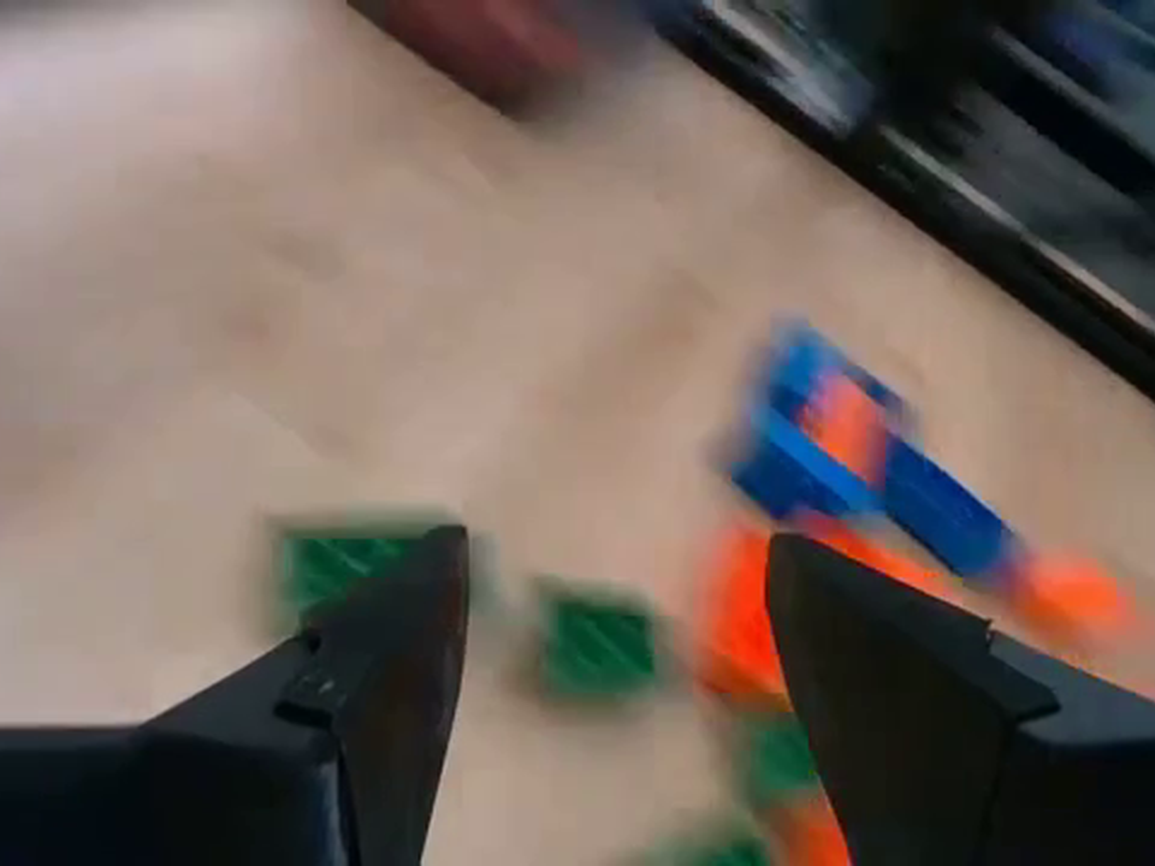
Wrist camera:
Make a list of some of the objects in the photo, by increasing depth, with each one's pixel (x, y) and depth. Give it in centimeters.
- green block: [314, 564], 24.9 cm
- green block: [597, 643], 26.8 cm
- green block: [778, 763], 27.3 cm
- blue block: [783, 470], 34.7 cm
- orange block: [840, 417], 38.4 cm
- blue block: [920, 496], 38.7 cm
- orange block: [1062, 597], 39.4 cm

